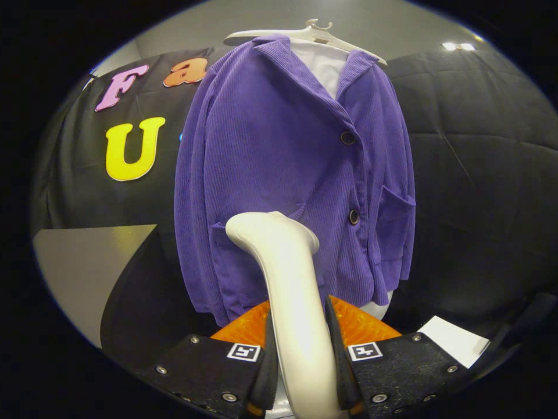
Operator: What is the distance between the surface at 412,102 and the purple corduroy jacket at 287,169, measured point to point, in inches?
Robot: They're about 32.3 in apart.
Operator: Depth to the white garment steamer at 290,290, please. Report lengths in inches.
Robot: Somewhere near 4.3 in.
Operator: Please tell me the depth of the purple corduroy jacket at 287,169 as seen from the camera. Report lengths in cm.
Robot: Around 23.1 cm.
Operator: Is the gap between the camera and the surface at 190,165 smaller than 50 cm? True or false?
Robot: True.
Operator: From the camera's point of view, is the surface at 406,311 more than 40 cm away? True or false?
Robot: True.
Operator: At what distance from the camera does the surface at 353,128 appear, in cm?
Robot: Looks like 21.9 cm.
